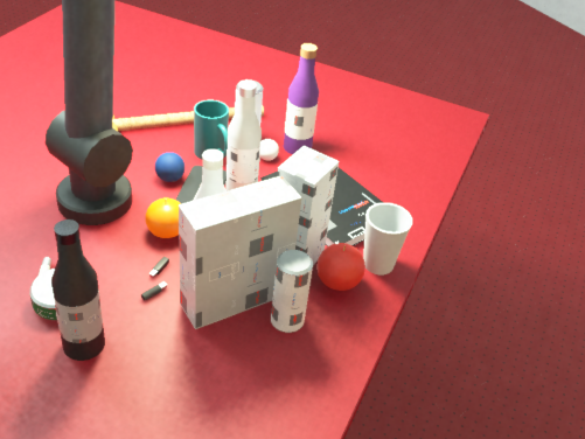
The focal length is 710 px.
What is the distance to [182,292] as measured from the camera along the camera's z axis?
109.3cm

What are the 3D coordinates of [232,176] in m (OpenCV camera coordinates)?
(-0.110, -0.079, 1.305)

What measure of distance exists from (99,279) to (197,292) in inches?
8.13

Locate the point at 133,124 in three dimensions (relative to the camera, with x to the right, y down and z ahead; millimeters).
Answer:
(-327, -196, 1458)

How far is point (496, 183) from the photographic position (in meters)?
2.84

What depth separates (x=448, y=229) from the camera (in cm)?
259.8

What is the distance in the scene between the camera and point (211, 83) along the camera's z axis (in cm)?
164.6

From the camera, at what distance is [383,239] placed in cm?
115.2

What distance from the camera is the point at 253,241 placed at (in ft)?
3.39

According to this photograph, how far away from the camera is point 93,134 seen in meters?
1.15

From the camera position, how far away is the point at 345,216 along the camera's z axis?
1294mm

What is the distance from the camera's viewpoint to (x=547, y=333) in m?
2.25

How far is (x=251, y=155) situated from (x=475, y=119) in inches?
24.73

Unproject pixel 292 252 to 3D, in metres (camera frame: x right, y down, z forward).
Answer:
(0.000, 0.049, 1.043)

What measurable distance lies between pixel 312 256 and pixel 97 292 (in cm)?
37.4
